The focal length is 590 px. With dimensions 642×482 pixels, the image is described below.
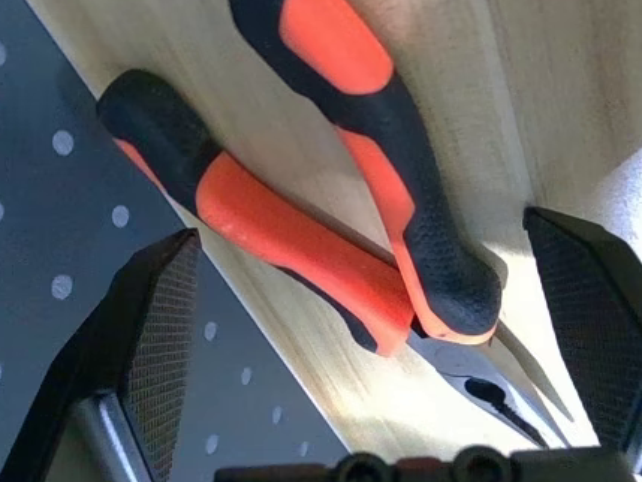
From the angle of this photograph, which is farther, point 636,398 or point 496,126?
point 496,126

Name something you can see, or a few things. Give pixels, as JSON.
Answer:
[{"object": "orange-and-black-handled steel pliers", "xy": [303, 241]}]

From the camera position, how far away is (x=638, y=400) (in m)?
0.089

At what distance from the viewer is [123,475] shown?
88mm

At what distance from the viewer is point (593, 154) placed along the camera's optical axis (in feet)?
0.399

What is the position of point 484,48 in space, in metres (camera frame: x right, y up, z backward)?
(0.033, 0.038, -0.115)

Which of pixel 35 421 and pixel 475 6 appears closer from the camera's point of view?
pixel 35 421

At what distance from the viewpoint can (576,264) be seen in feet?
0.361

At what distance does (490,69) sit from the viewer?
0.117 metres

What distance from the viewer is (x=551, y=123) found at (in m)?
0.120

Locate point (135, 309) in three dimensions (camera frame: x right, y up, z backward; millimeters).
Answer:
(-29, -11, -93)

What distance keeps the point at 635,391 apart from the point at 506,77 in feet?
0.209

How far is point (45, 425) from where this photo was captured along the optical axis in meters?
0.075

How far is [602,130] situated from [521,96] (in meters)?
0.018

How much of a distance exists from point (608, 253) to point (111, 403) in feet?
0.278

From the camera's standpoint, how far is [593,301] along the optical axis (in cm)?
10.4

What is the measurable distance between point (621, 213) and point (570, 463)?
7.7cm

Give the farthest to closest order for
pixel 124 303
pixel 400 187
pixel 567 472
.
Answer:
pixel 400 187 > pixel 124 303 > pixel 567 472
